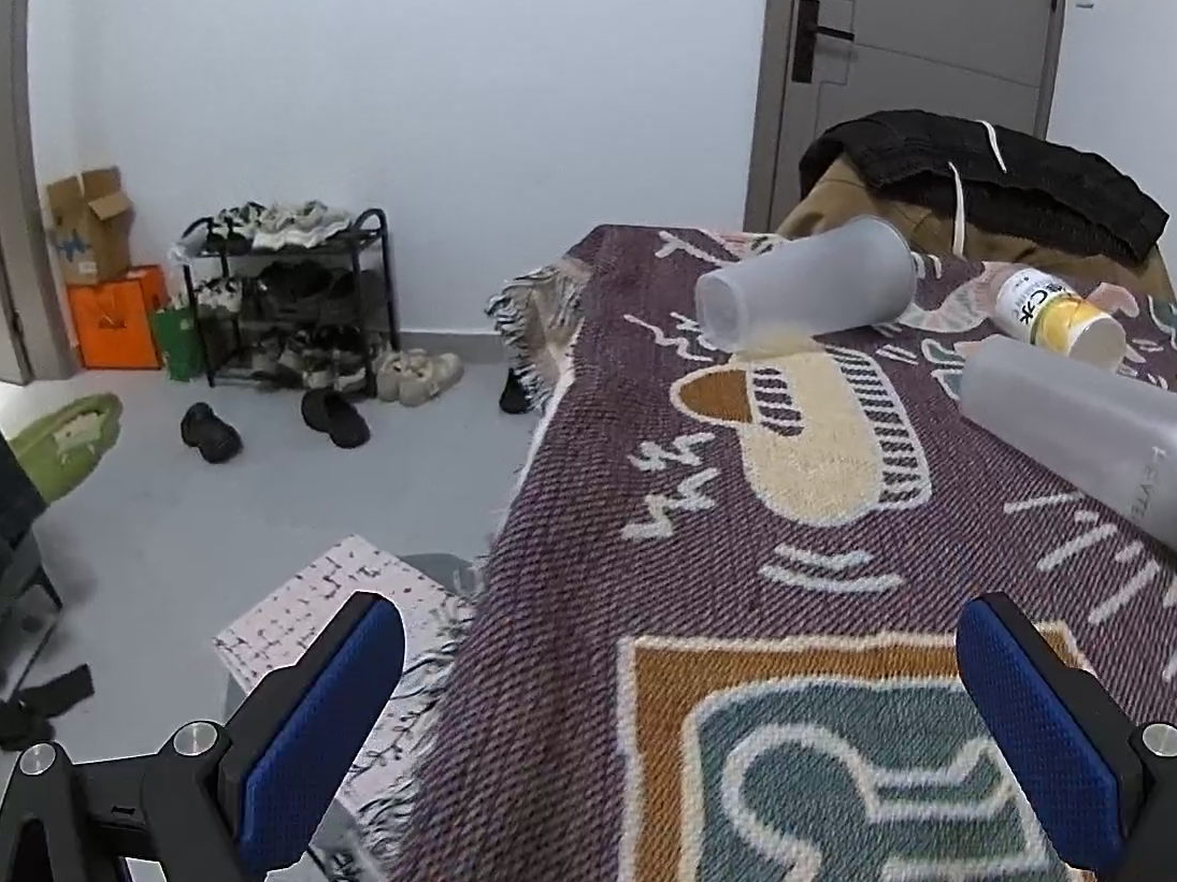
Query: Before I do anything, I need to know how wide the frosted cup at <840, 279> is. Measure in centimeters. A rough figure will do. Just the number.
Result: 7
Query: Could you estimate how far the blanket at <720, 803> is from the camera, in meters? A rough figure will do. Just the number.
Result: 0.17
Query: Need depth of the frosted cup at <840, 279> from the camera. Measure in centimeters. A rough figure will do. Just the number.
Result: 45
